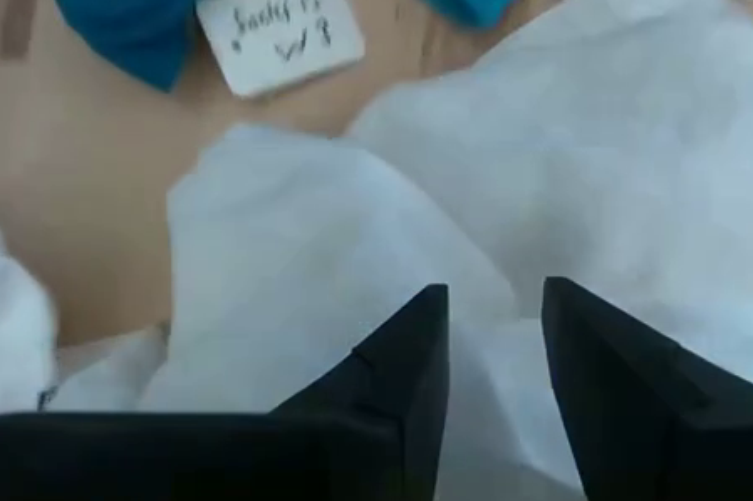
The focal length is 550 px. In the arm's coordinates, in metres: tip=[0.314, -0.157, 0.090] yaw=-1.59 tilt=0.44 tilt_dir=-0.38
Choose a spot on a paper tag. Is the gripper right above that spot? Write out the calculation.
Paper tag: at (277, 22)
Where the gripper would land: (429, 278)
Offset right in the picture ≈ -0.057 m
Offset up in the picture ≈ 0.095 m
Picture right, in the arm's axes = (cos(yaw), sin(yaw)) = (cos(-1.59), sin(-1.59)) = (-0.019, -1.000)
Picture up, in the arm's axes = (-sin(yaw), cos(yaw)) = (1.000, -0.019)
Move = offset right × picture right + offset up × picture up = -0.057 × (-0.019, -1.000) + 0.095 × (1.000, -0.019) = (0.096, 0.055) m
Target = tip + move = (0.314, -0.157) + (0.096, 0.055) = (0.410, -0.102) m
Distance to move = √(0.096² + 0.055²) = 0.111 m
Lined up (within 0.02 m)? 0.111 ≥ 0.02, so no
